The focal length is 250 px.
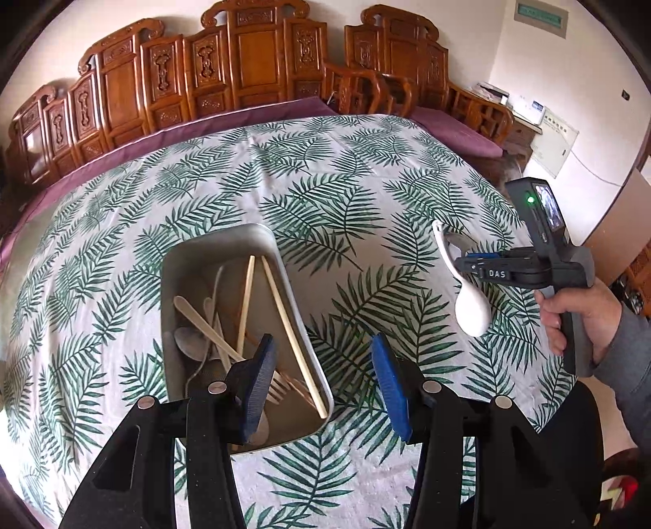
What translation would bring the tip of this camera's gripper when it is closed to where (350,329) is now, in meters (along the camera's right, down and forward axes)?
(0.026, 0.019, 0.121)

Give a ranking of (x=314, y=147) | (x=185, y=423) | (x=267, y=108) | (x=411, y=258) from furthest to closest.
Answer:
(x=267, y=108) → (x=314, y=147) → (x=411, y=258) → (x=185, y=423)

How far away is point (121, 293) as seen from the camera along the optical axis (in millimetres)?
251

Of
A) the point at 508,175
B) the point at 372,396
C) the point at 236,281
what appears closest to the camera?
the point at 372,396

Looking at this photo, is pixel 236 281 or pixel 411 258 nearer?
pixel 236 281

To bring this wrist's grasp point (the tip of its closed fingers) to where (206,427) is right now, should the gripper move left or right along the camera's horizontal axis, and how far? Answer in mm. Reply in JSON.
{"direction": "left", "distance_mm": 36}

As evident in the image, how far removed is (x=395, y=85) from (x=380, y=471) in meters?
1.064

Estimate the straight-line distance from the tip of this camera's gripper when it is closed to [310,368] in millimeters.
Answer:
95

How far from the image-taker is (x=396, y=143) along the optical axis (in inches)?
20.66

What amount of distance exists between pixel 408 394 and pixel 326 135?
577 millimetres

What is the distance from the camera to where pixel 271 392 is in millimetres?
209

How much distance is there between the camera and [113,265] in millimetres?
276

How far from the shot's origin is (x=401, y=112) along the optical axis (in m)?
0.737

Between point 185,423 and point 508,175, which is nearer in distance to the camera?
point 185,423

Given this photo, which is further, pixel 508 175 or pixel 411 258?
pixel 508 175

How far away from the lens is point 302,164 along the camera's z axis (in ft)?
1.416

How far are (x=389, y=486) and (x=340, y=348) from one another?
0.482ft

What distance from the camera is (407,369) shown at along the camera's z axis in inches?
3.69

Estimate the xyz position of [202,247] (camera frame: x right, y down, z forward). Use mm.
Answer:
(-135, -33, 249)

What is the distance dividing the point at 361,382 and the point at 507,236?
372mm

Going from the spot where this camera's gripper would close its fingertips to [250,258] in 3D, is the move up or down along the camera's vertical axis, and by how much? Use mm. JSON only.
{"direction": "up", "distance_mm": 56}

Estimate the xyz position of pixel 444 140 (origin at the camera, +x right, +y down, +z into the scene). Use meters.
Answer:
(0.491, -0.564, 0.836)

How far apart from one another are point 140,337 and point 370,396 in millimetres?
256

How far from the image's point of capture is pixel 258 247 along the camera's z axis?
0.904 ft

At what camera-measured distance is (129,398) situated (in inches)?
7.11

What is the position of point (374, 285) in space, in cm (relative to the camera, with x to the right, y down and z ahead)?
(5.6, 1.0, 28.5)

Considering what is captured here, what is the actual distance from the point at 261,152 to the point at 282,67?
879 millimetres
